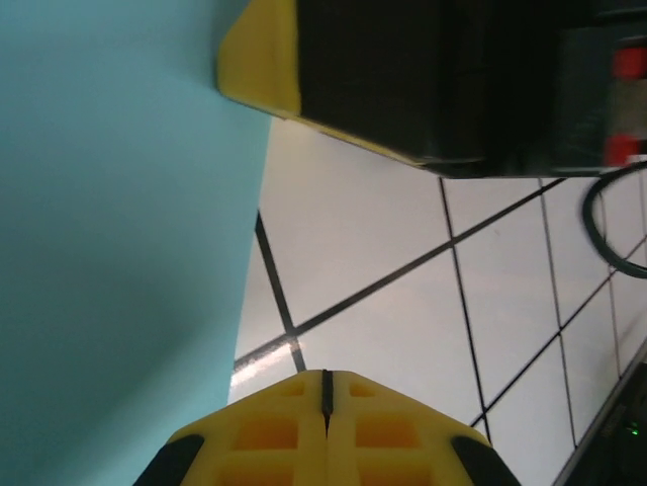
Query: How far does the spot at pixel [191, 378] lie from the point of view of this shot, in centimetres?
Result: 12.1 cm.
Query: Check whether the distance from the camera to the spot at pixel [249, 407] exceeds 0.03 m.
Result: Yes.
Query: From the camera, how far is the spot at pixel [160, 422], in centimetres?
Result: 11.6 cm.
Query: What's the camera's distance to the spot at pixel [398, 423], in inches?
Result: 2.8 in.
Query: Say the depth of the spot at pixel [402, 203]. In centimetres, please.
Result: 17.6 cm.
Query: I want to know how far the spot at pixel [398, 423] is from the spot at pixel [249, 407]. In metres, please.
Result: 0.027 m.
